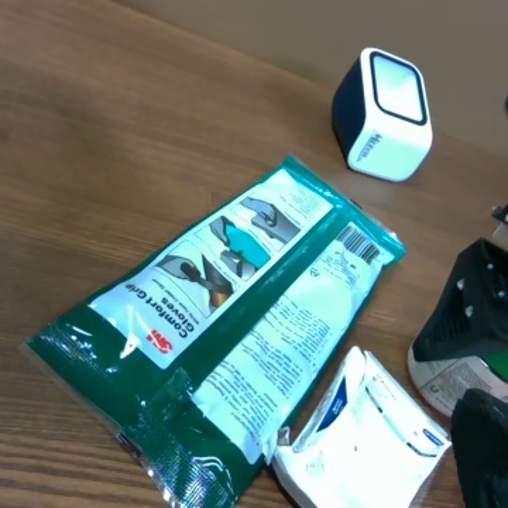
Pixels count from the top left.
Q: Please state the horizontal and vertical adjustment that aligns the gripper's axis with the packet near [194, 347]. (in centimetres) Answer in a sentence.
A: Go 1.5cm to the left and 9.8cm down.
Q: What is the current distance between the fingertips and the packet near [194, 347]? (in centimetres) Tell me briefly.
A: About 18.0cm.
